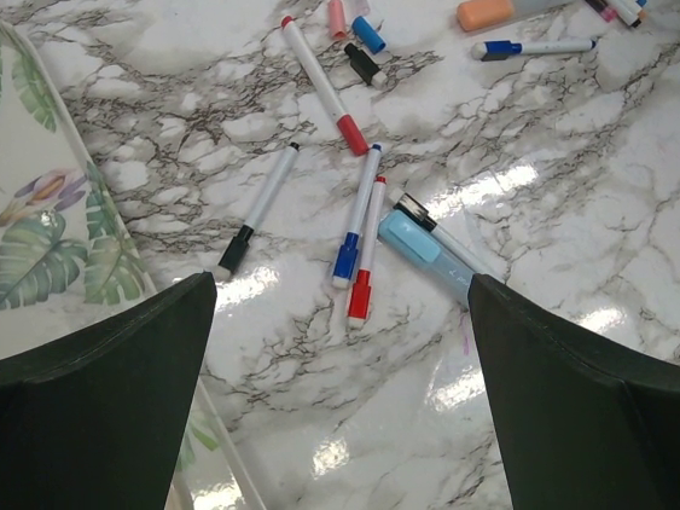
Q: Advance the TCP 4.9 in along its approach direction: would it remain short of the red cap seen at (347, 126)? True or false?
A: True
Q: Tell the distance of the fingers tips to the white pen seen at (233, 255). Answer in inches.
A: Around 7.5 in
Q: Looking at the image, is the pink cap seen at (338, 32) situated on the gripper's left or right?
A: Left
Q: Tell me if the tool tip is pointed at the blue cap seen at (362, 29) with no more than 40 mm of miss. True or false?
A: False
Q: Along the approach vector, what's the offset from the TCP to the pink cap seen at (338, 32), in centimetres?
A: Around 27.1 cm
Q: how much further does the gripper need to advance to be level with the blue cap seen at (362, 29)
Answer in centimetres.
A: Around 27.6 cm
